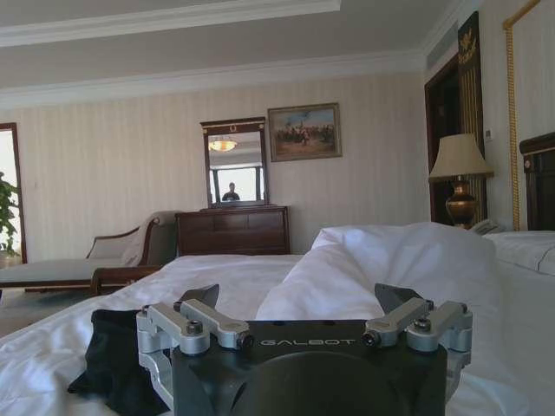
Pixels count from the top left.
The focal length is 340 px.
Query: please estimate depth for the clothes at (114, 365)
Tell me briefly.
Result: It's roughly 0.55 m from the lens.
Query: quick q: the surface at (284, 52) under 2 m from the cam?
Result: No
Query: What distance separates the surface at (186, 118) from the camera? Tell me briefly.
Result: 3.96 m or so.
